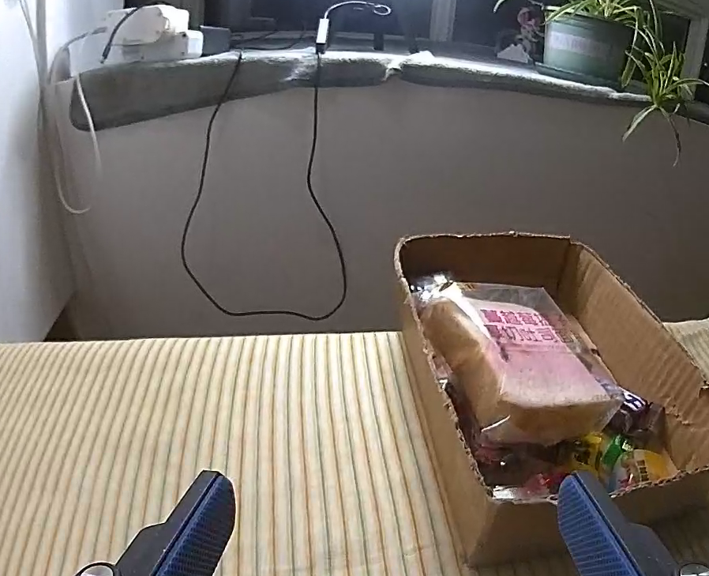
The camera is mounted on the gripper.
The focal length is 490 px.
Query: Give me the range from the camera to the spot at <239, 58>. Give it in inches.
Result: 21.7 in
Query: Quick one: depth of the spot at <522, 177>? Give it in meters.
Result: 0.651 m
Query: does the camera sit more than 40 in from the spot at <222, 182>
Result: No
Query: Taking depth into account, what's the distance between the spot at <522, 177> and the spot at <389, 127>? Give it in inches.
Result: 8.0 in
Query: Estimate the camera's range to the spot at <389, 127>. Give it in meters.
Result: 0.603 m
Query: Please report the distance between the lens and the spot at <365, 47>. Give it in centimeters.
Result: 67.3 cm
